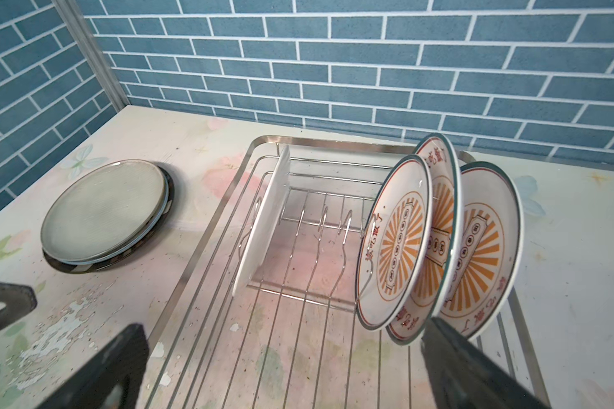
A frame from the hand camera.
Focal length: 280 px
To bring the tool in line with the plate near [397, 225], nudge it right.
